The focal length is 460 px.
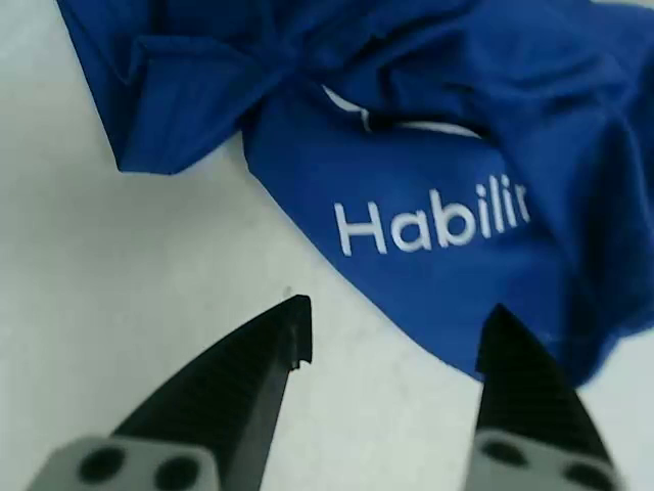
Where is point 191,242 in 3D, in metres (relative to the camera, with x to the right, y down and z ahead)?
(-0.059, -0.001, 0.187)

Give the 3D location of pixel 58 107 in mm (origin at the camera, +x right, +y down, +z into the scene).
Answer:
(-104, -52, 173)

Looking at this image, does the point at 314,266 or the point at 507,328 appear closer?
the point at 507,328

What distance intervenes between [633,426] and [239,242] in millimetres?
203

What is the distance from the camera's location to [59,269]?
18.5 cm

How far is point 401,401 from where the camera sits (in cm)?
20.7

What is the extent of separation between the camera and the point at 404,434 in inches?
8.29

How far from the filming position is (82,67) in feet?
0.560

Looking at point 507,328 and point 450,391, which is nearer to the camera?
point 507,328

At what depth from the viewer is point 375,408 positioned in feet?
0.679

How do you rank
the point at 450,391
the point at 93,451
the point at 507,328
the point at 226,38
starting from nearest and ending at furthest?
the point at 93,451 < the point at 507,328 < the point at 226,38 < the point at 450,391

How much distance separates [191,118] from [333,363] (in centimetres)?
11.6

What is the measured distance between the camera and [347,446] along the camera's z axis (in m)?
0.210

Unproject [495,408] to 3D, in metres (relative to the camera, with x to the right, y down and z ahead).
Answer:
(0.030, 0.031, 0.087)

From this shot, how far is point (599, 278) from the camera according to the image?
0.212 metres

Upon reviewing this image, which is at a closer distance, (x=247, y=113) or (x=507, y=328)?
(x=507, y=328)

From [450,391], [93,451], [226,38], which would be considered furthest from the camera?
[450,391]

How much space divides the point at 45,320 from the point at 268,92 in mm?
129

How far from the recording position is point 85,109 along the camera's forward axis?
0.174 meters

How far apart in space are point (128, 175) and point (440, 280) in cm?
13.5

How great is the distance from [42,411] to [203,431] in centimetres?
15.5

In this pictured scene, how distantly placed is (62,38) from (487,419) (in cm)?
18.6

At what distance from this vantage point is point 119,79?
0.565ft
